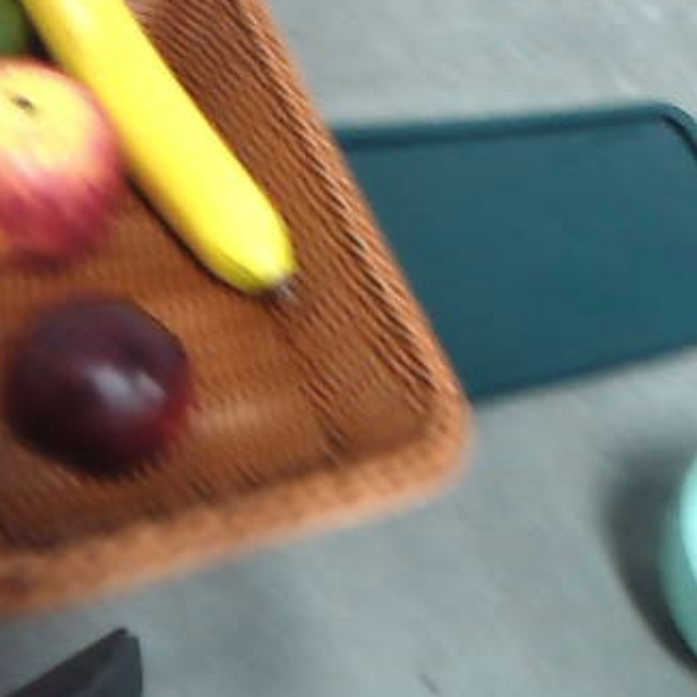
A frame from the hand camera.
From the lens, the plum is about 0.31 m away.
From the look of it, the apple is 0.33 m from the camera.
The plum measures 0.06 m across.
Between the plum at pixel (99,385) and the apple at pixel (16,159), the distance is 0.09 m.
